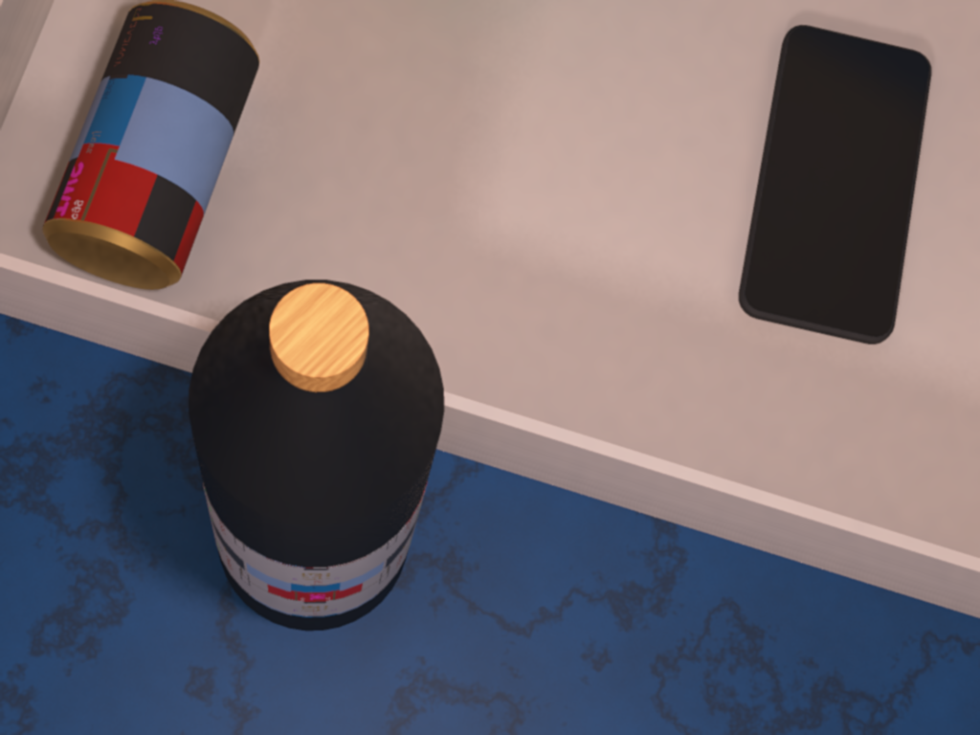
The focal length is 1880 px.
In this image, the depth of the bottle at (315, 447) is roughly 0.605 m.
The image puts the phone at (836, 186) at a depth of 0.932 m.
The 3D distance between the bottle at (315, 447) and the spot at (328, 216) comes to 0.321 m.
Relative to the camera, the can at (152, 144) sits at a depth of 0.842 m.
